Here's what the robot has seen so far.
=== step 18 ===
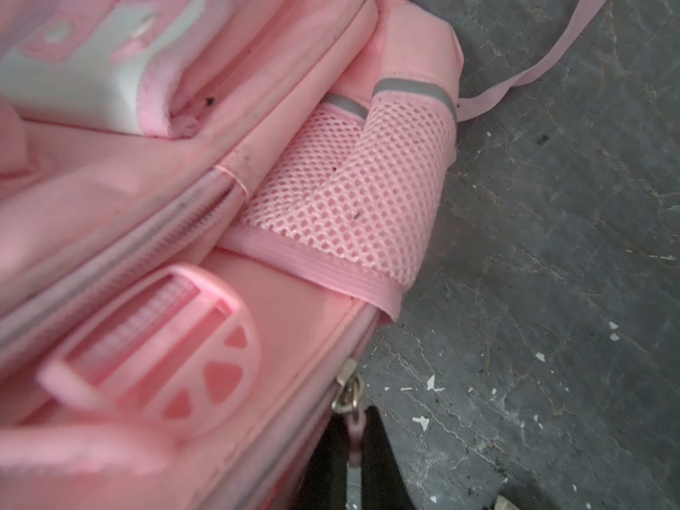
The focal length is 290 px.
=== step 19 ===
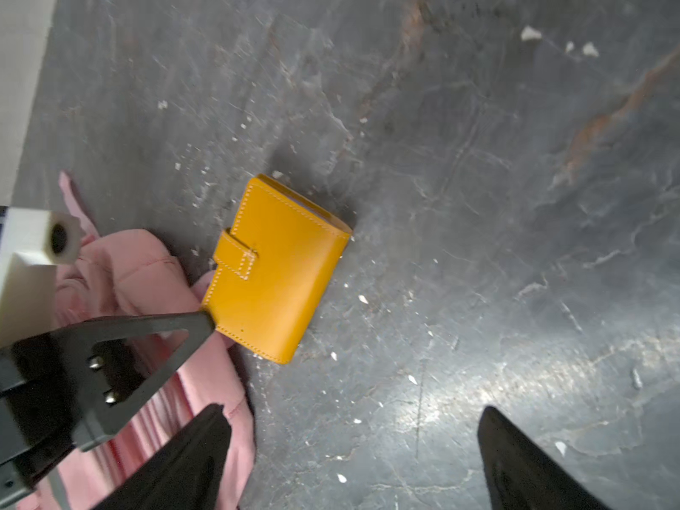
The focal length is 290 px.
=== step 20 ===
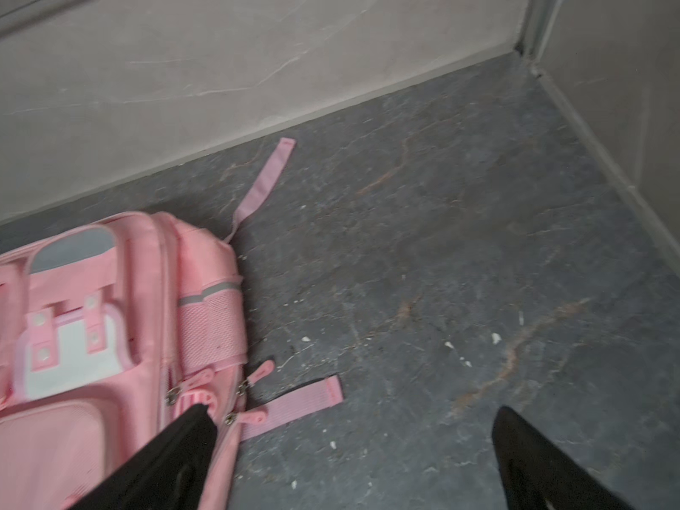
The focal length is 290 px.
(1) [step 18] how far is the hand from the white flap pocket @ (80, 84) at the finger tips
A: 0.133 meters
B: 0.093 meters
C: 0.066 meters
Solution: A
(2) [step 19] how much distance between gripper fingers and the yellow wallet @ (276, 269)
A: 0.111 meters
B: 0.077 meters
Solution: A
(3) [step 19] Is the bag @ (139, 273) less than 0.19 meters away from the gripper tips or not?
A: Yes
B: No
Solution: B
